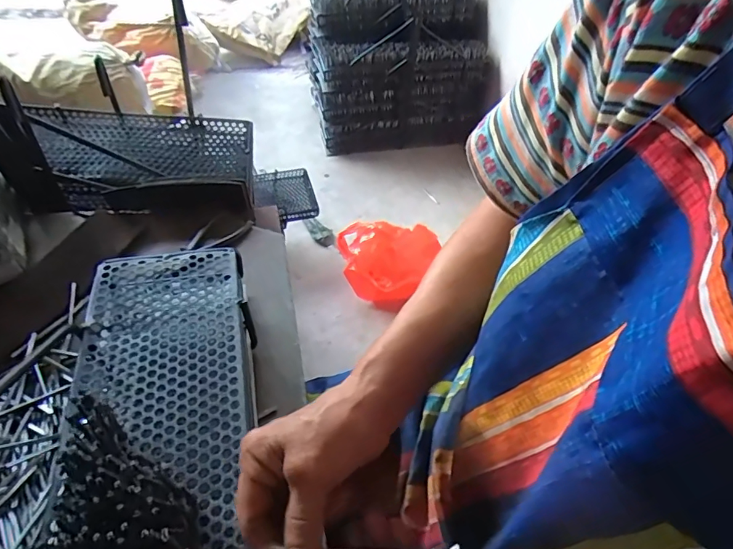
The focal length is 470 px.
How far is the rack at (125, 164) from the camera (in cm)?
74.0
